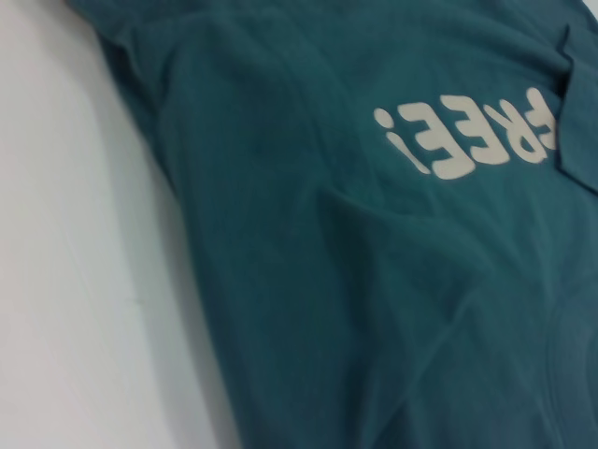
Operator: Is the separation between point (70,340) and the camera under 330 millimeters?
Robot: yep
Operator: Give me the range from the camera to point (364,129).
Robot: roughly 315 millimeters
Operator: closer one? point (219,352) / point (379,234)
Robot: point (219,352)
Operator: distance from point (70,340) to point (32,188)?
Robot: roughly 62 millimeters
